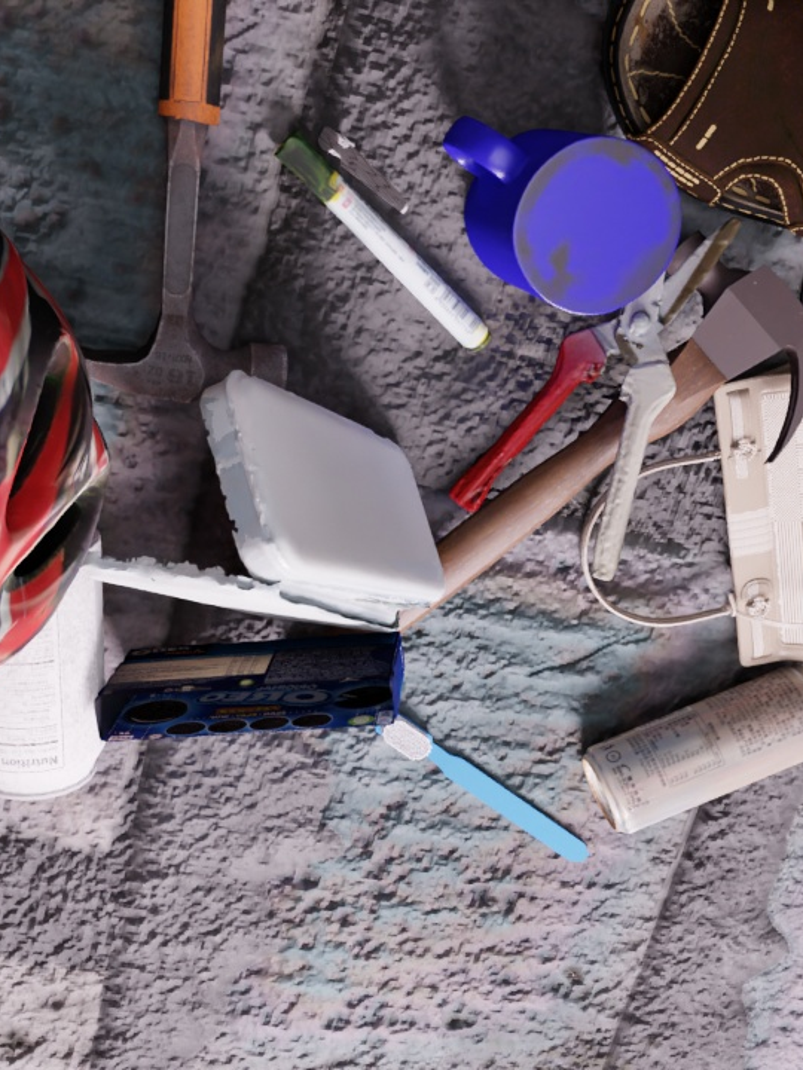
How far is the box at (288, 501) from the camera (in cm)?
64.7
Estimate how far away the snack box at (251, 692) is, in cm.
70.1
